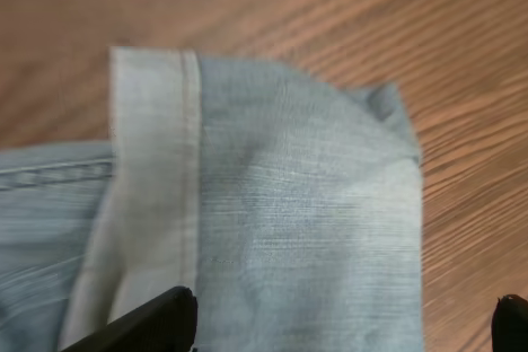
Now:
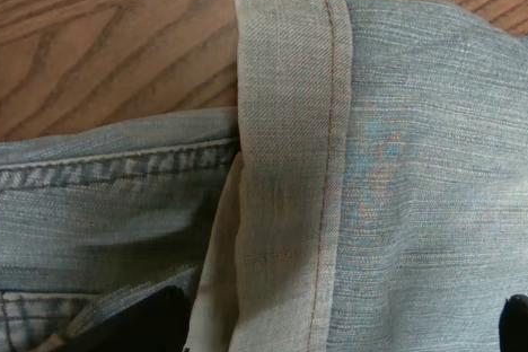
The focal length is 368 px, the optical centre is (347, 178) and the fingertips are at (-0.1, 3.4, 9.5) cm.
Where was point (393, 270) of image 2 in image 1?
[248, 251]
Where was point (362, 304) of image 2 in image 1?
[224, 276]
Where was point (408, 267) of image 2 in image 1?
[261, 249]
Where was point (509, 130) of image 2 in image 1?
[328, 144]
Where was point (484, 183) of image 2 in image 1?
[316, 183]
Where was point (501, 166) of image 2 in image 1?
[326, 170]
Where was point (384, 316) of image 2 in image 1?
[244, 289]
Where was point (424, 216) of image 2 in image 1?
[271, 209]
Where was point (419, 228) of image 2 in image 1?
[268, 219]
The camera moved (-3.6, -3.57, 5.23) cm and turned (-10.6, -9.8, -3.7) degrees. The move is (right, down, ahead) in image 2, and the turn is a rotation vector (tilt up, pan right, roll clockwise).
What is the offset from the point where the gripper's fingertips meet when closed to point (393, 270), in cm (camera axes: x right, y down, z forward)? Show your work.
Same point in image 1: (248, 251)
Lens distortion: small
Corrected for the turn = (248, 251) rotated by (10.6, 9.8, 3.7) degrees = (312, 177)
Shift in y = 177 - 270 = -93 px
Pixels from centre = 177 - 178 = -1 px
Depth = (focal length * move down - pixels from centre * move ahead) / shift = (368 * (-3.57) - (-1) * 5.23) / (-93) = (-1313.76 - (-5.23)) / (-93) = -1308.53 / (-93) = 14.1 cm
Right of the camera = (x - centre x) * depth / focal length = (393 - 347) * 14.1 / 368 = 1.8 cm
Down from the camera = (y - centre y) * depth / focal length = (270 - 178) * 14.1 / 368 = 3.5 cm
From the fingertips = (right, down, depth) - fingertips = (1.8, 3.5, 14.1) - (-0.1, 3.4, 9.5) = (1.9, 0.1, 4.6) cm
Would closing now pinch that exact spot? no
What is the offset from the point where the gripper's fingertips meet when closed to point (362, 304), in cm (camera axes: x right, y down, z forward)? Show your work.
Same point in image 1: (224, 276)
Lens distortion: small
Corrected for the turn = (224, 276) rotated by (10.6, 9.8, 3.7) degrees = (290, 198)
Shift in y = 198 - 304 = -106 px
Pixels from centre = 198 - 178 = 20 px
Depth = (focal length * move down - pixels from centre * move ahead) / shift = (368 * (-3.57) - 20 * 5.23) / (-106) = (-1313.76 - 104.6) / (-106) = -1418.36 / (-106) = 13.4 cm
Right of the camera = (x - centre x) * depth / focal length = (362 - 347) * 13.4 / 368 = 0.5 cm
Down from the camera = (y - centre y) * depth / focal length = (304 - 178) * 13.4 / 368 = 4.6 cm
From the fingertips = (right, down, depth) - fingertips = (0.5, 4.6, 13.4) - (-0.1, 3.4, 9.5) = (0.6, 1.2, 3.9) cm
Would closing now pinch that exact spot? no
